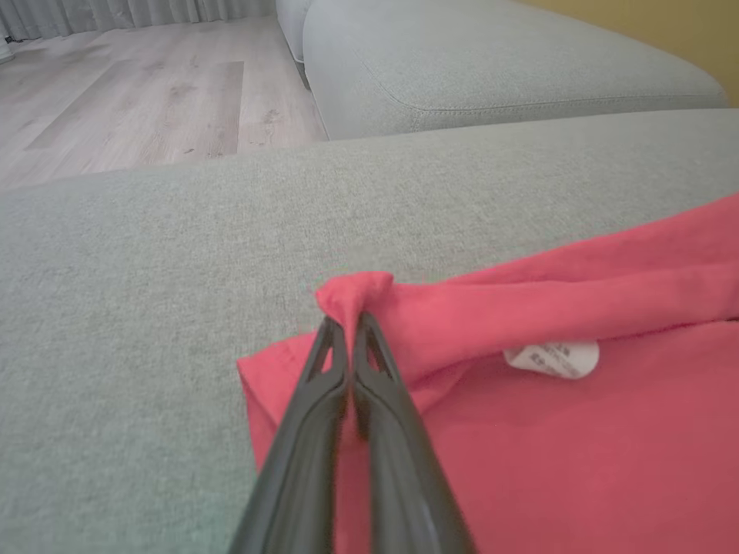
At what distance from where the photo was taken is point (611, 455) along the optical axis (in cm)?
11.4

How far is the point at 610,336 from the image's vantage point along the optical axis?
137mm

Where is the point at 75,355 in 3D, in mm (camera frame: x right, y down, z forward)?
(-122, 32, 146)

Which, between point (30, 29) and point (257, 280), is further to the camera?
point (30, 29)

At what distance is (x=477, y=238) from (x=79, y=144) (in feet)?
4.936

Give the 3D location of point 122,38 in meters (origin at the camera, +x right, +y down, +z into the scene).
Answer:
(-1.703, -1.649, 2.510)

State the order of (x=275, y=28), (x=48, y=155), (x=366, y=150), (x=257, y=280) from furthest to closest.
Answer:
(x=275, y=28) → (x=48, y=155) → (x=366, y=150) → (x=257, y=280)

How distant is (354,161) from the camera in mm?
277

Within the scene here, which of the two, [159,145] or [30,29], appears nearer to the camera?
[159,145]

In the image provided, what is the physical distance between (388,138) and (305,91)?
4.731ft

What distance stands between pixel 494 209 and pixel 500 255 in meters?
0.041

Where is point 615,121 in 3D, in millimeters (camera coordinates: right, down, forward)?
(207, -131, 330)

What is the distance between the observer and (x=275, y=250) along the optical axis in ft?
0.634

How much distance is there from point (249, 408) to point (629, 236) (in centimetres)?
17.9

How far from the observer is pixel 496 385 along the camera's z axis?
130 mm

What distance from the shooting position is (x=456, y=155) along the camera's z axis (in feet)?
0.921

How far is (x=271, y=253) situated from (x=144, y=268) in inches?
2.55

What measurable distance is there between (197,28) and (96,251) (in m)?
3.250

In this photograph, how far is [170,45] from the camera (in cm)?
228.2

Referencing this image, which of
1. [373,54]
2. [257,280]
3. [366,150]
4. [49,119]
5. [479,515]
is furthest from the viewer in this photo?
[49,119]

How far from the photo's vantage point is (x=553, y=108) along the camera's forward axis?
1.677 ft

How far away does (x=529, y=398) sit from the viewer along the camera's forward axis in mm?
128

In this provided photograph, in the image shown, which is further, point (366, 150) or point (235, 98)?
point (235, 98)
